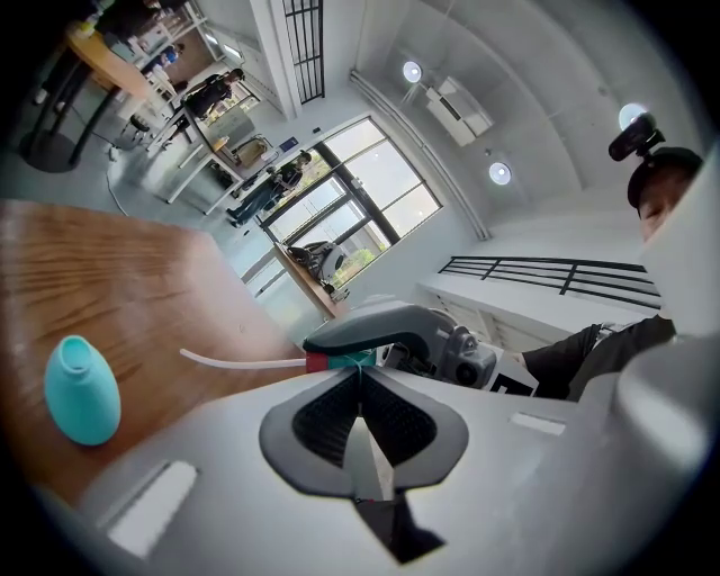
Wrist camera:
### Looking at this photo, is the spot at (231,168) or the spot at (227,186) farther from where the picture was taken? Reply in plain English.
That would be the spot at (227,186).

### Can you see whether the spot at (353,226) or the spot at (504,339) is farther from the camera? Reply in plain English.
That would be the spot at (353,226).

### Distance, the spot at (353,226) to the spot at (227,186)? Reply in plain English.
approx 10.8 feet

